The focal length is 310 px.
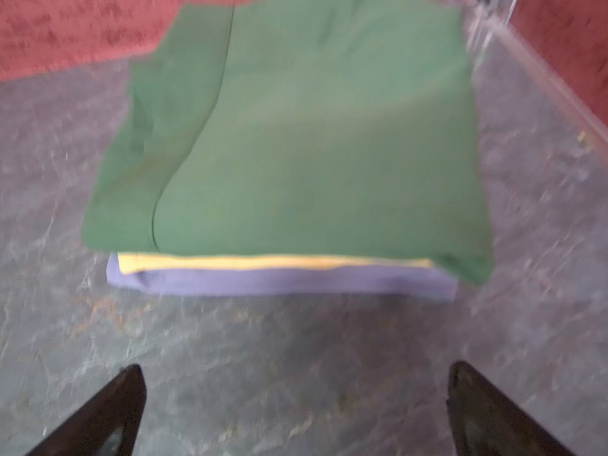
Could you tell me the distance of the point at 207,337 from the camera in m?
0.189

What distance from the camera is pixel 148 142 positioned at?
7.08 inches

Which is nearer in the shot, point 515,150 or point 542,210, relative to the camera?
point 542,210

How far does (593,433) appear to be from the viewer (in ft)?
0.502

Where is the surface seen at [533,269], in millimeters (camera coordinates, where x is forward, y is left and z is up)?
(191, -136, -23)

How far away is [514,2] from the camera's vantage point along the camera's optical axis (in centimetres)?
36.7

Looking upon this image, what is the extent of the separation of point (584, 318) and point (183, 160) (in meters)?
0.230

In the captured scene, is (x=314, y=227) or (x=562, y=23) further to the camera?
(x=562, y=23)

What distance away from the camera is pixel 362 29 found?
0.187 m

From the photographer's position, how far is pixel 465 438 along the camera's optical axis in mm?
93

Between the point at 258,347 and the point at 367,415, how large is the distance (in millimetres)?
67

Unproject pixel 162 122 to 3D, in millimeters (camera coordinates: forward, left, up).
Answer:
(186, 89, 62)

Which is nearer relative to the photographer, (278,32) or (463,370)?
(463,370)

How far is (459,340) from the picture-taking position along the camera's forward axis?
0.579ft

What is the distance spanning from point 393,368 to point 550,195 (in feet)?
0.503

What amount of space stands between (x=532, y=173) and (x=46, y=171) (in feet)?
1.320

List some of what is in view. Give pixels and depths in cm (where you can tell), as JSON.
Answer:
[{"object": "dark green cloth skirt", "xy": [308, 140], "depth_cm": 15.7}, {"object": "lavender-grey cloth skirt", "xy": [285, 282], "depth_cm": 18.5}, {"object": "mustard-yellow cloth skirt", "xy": [261, 262]}]

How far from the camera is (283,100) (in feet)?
0.572
